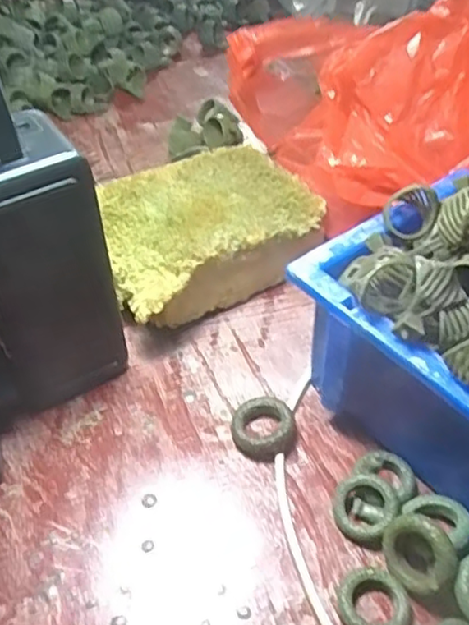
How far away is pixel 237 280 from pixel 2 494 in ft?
0.545

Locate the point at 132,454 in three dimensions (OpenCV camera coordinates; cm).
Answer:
(-4.9, 6.8, 30.9)

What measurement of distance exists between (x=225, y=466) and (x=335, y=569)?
6.8cm

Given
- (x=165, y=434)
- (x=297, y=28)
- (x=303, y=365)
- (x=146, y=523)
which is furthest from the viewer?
(x=297, y=28)

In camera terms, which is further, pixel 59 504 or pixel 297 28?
pixel 297 28

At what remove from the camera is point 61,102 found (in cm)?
55.1

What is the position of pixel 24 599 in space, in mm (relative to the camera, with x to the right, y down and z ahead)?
(-85, 116, 260)

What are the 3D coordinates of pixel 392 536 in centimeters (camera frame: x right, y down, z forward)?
(6.3, 9.0, 26.1)

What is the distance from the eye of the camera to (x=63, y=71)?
1.839 ft

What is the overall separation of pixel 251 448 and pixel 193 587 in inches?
2.70

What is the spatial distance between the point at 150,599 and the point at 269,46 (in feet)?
1.035

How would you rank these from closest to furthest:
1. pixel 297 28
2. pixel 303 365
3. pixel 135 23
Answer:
1. pixel 303 365
2. pixel 297 28
3. pixel 135 23

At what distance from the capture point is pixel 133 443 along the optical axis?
313 millimetres

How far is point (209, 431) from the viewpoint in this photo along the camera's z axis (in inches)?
12.55

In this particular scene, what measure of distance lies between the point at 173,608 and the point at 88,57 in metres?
0.486

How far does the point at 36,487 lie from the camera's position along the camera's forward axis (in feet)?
0.972

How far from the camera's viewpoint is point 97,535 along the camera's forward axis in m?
0.280

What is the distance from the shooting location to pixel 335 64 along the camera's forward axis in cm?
34.2

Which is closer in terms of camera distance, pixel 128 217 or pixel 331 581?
pixel 331 581

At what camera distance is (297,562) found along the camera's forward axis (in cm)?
27.0

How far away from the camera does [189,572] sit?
26.7 centimetres

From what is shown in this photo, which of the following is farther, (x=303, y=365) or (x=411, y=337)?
(x=303, y=365)

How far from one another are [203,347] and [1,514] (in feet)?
0.434
